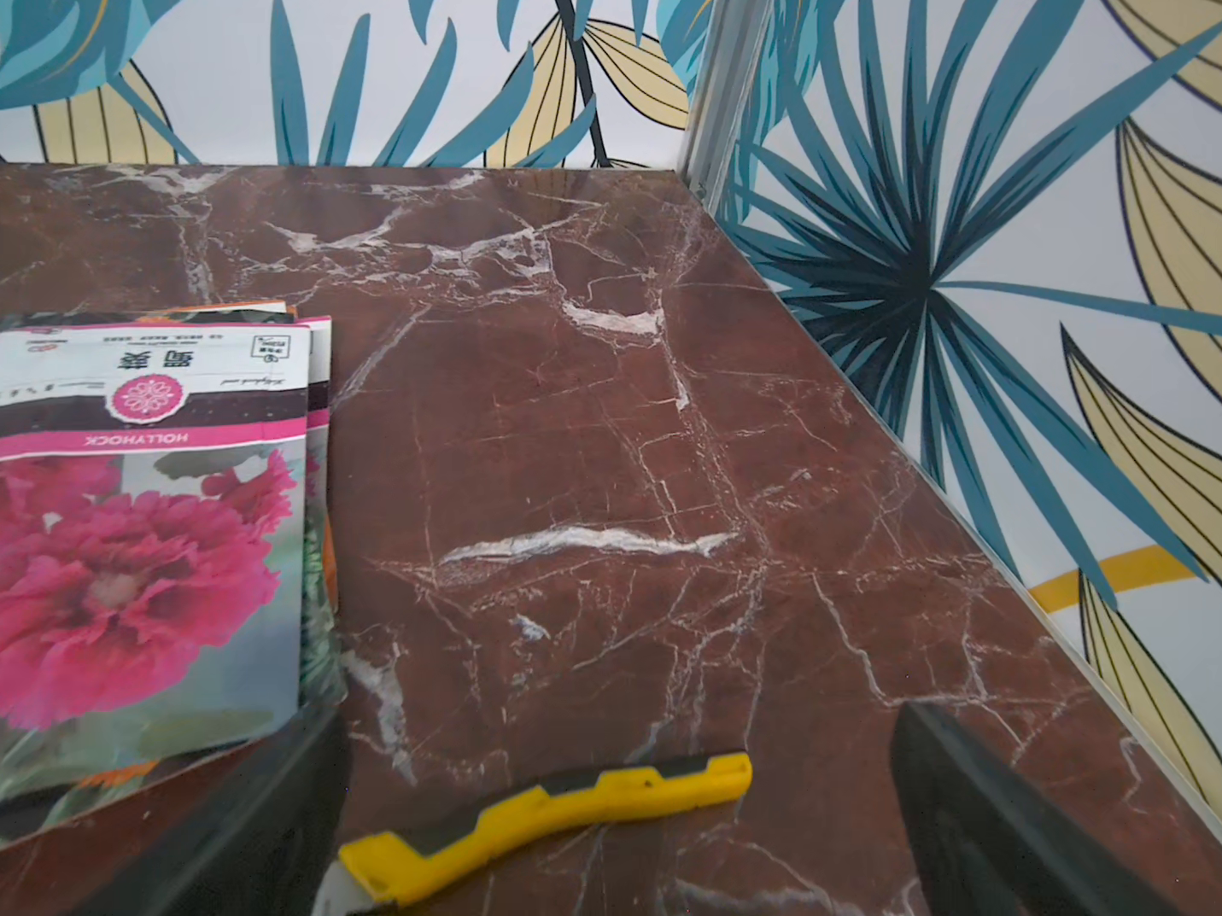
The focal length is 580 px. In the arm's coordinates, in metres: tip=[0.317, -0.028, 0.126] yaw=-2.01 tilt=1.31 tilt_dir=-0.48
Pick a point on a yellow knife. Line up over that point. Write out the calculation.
Yellow knife: pixel (550, 813)
Spot straight below the gripper: (559, 889)
Offset right in the picture ≈ -0.005 m
Offset up in the picture ≈ 0.014 m
Picture right, in the arm's axes = (cos(yaw), sin(yaw)) = (cos(-2.01), sin(-2.01)) = (-0.425, -0.905)
Picture up, in the arm's axes = (-sin(yaw), cos(yaw)) = (0.905, -0.425)
Move = offset right * picture right + offset up * picture up = -0.005 * (-0.425, -0.905) + 0.014 * (0.905, -0.425) = (0.015, -0.001) m
Target = tip + move = (0.317, -0.028) + (0.015, -0.001) = (0.332, -0.029) m
Distance to move = sqrt(0.015^2 + (-0.001)^2) = 0.015 m
Lined up already (within 0.02 m)? 0.015 < 0.02, so yes
